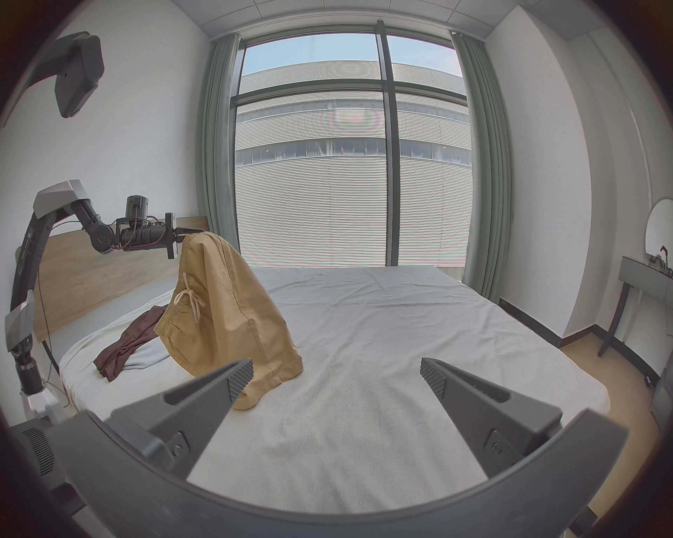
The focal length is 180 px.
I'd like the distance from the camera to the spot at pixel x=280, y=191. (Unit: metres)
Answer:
1.475 metres or so.
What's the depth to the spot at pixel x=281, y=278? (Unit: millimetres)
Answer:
Approximately 1198 millimetres.
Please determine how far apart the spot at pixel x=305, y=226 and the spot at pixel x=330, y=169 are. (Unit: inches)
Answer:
I'd say 21.2 inches.
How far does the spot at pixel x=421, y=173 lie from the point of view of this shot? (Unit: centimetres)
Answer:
About 131.5 centimetres.
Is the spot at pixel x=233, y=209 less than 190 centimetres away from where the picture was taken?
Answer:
Yes.
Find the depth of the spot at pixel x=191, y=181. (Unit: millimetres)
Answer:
About 1244 millimetres from the camera.
